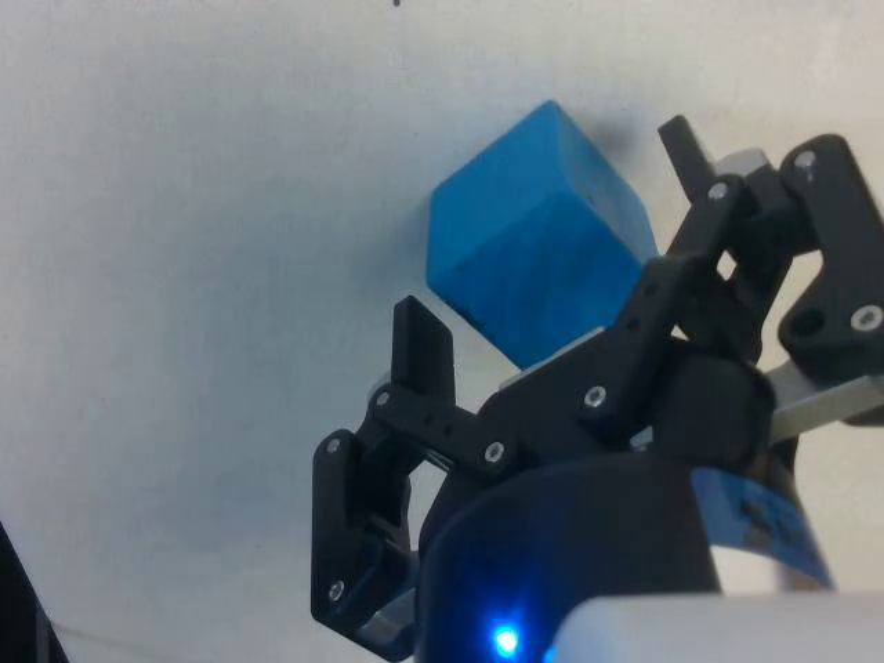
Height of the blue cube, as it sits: 0.05 m
